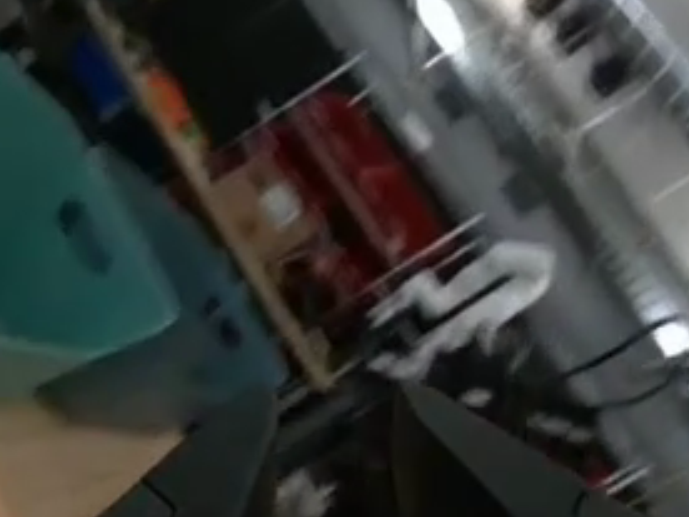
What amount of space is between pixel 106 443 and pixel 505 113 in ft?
14.629

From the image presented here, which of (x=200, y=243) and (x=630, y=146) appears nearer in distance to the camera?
(x=200, y=243)

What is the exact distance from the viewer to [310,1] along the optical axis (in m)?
4.781

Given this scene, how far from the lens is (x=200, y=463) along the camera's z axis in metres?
0.076

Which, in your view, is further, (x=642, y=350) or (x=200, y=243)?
(x=642, y=350)

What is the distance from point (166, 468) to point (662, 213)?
4603 mm

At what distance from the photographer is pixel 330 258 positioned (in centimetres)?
337.8

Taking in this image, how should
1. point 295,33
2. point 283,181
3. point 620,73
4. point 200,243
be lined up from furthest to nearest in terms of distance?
1. point 295,33
2. point 620,73
3. point 283,181
4. point 200,243

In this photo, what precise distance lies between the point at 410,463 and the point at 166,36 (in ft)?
15.708

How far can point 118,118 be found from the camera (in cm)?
330.7

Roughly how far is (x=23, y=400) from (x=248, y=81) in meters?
4.281

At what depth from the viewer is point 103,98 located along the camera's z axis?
11.037 ft

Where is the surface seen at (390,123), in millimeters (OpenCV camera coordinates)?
(253, -772, 4720)

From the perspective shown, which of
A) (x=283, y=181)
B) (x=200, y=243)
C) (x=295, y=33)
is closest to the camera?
(x=200, y=243)

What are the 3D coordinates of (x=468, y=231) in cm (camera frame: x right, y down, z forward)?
(67.7, -15.1, 460.9)

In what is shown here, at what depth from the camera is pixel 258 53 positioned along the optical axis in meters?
4.680

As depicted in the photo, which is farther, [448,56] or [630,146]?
[448,56]

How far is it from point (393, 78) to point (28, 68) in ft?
7.685

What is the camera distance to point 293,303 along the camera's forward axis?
3.056m

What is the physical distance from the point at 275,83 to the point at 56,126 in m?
4.249

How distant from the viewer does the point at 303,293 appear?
315.5cm

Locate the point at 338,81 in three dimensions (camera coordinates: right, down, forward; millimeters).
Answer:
(-48, -1024, 4731)

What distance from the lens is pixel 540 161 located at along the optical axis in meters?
4.724
